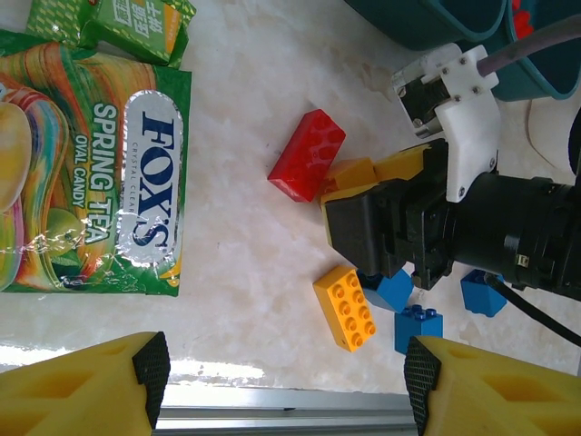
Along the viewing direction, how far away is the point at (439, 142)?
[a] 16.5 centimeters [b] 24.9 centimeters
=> [b]
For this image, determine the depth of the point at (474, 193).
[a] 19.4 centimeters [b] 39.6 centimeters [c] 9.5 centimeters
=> [a]
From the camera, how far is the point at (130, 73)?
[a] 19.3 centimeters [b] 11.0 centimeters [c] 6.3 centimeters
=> [a]
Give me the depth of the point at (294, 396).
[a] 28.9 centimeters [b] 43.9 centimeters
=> [a]
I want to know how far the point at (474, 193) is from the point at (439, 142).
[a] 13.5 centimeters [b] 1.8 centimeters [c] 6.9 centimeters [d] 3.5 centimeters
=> [c]
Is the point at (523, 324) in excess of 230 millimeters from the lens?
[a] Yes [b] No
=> [a]
